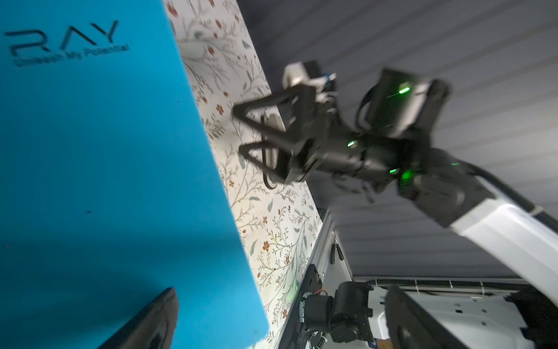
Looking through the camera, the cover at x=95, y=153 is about 3.6 inches away.
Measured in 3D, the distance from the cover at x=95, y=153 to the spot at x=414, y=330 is 5.6 inches.
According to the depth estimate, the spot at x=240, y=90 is 17.1 inches from the camera.
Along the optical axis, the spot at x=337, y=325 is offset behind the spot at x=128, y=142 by 10.8 inches.
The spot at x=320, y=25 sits 19.6 inches from the camera.
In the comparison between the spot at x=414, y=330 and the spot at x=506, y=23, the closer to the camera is the spot at x=414, y=330.
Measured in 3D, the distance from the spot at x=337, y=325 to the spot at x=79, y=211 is 16.4 inches.
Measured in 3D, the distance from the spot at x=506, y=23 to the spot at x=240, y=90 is 19.4 inches.
